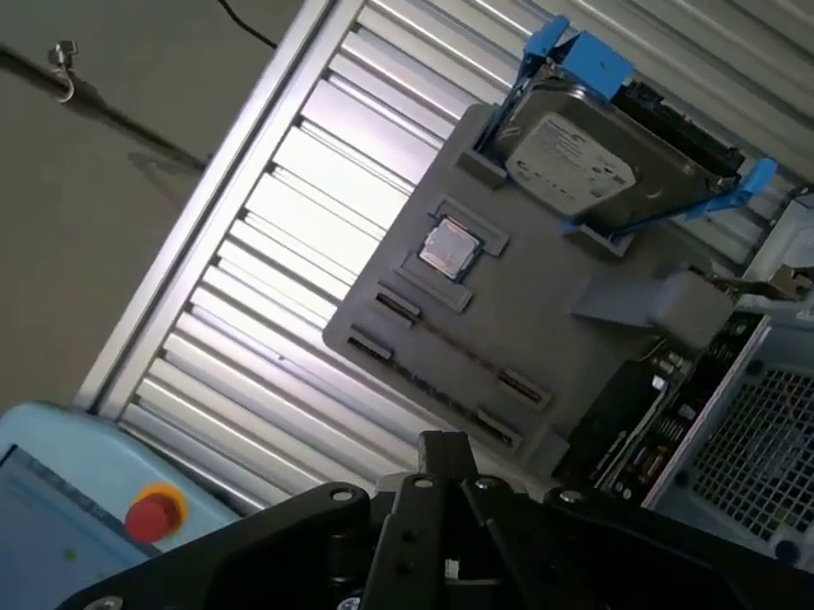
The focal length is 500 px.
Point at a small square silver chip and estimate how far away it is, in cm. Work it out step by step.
Location: (450, 248)
Endpoints: (429, 233), (471, 264)
Span in pixels = √((471 − 429)² + (264 − 233)²) = 52 px
Actual span ≈ 3.6 cm
Depth = focal length × actual span ÷ span in pixels = 500 × 3.6 ÷ 52 = 34.6 cm
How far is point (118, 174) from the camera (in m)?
1.135
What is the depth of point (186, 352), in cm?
37.1
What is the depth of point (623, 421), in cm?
30.1
